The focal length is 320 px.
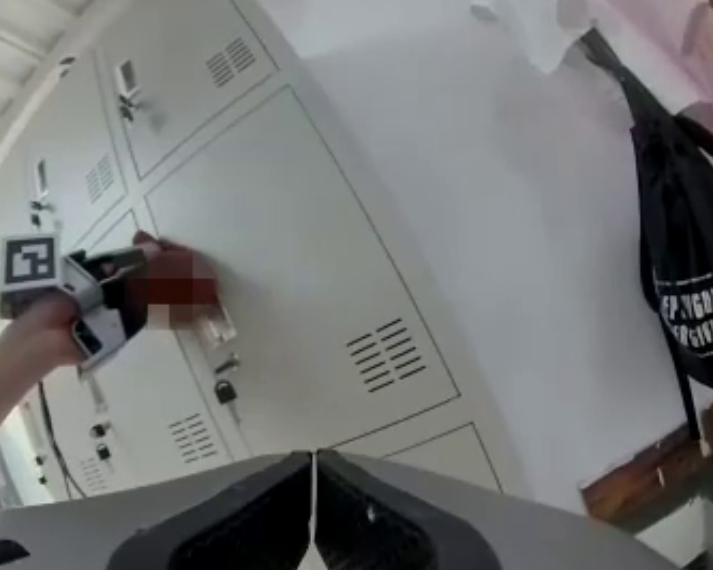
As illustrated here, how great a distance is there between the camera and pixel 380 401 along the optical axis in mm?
337

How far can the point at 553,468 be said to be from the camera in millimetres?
679

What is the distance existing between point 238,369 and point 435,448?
244 millimetres

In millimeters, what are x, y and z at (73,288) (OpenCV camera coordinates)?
(-275, 1, 246)

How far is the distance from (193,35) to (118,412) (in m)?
0.621

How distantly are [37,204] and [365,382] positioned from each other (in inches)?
26.72

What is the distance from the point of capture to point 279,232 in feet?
1.195

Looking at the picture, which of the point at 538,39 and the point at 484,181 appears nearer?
the point at 538,39

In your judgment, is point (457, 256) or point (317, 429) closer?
point (317, 429)

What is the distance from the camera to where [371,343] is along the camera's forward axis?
34.2 centimetres

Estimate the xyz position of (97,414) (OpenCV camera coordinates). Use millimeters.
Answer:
(-428, 219, 414)

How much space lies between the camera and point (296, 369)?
0.356 metres

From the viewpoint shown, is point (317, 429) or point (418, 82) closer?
point (317, 429)

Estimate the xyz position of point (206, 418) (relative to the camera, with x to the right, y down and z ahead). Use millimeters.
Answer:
(-193, 178, 376)

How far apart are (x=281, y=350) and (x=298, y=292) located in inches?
2.77

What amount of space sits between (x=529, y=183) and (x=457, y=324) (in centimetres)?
56.7

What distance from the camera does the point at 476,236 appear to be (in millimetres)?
738

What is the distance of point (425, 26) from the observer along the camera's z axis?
2.555ft

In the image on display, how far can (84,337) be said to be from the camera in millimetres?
254

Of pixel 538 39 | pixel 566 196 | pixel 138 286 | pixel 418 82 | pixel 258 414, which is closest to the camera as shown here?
pixel 138 286

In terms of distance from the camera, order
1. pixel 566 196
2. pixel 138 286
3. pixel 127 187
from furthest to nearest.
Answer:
pixel 566 196
pixel 127 187
pixel 138 286

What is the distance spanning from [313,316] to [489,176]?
1.966 feet

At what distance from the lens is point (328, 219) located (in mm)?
355
